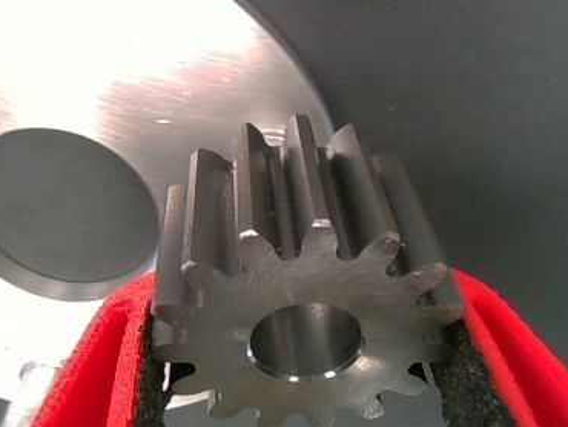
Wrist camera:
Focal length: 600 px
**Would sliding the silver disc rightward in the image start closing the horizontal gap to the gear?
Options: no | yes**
yes

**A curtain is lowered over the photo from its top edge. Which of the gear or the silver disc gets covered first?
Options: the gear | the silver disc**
the silver disc

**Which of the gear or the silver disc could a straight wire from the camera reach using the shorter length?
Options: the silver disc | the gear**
the gear

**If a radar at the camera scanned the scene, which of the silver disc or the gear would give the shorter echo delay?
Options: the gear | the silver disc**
the gear

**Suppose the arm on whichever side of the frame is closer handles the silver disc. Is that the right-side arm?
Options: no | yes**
no

